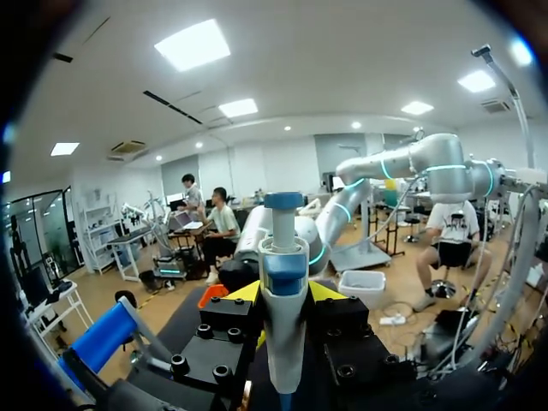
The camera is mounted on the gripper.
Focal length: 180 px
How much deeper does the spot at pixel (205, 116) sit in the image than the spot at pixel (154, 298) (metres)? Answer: roughly 0.99 m
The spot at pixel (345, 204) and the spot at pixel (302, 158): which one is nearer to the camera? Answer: the spot at pixel (345, 204)
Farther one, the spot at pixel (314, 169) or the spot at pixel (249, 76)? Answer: the spot at pixel (314, 169)
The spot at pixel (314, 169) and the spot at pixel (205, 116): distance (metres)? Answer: roughly 3.45 m
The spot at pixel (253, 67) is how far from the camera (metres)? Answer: roughly 1.60 m
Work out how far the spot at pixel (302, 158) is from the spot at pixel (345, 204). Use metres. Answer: roughly 4.89 m
